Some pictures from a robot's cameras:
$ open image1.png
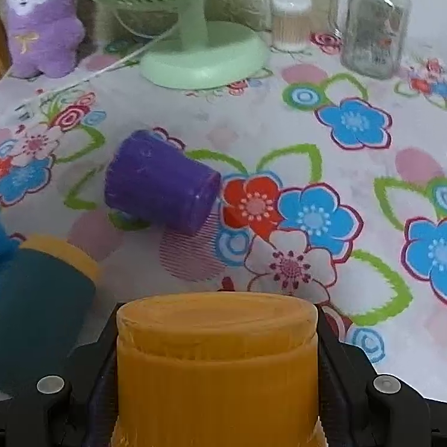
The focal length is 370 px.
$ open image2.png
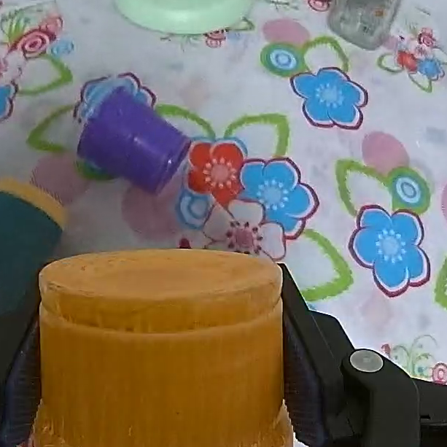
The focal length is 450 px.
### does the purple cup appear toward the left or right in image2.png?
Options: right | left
left

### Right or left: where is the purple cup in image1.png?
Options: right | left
left

